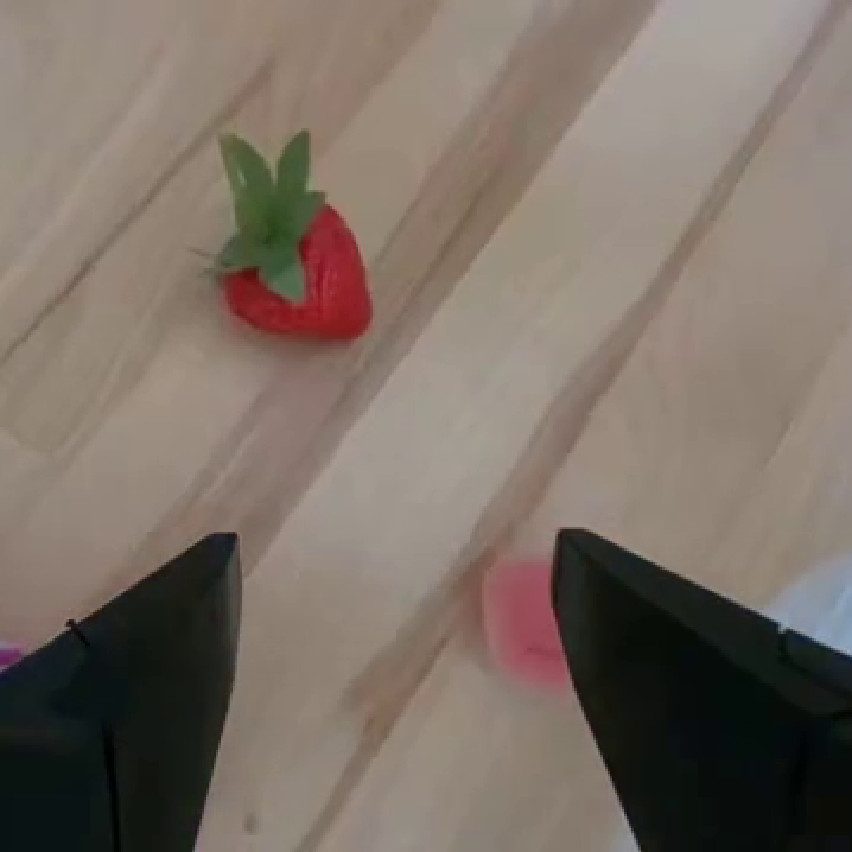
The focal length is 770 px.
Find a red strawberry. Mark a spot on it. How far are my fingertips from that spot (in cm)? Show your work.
Where the fingertips would meet: at (394, 561), depth ≈ 10.9 cm
Red strawberry: at (288, 262), depth ≈ 15.5 cm
Ahead = object depth − fingertip depth = 15.5 − 10.9 = 4.6 cm
Right of the fingertips ≈ -1.7 cm
Down from the fingertips ≈ -5.2 cm
Total distance = √(ahead² + right² + down²) = √(4.6² + (-1.7)² + (-5.2)²) = 7.1 cm
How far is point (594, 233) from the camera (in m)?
0.201
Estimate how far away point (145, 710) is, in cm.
6.7
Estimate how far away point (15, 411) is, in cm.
17.0
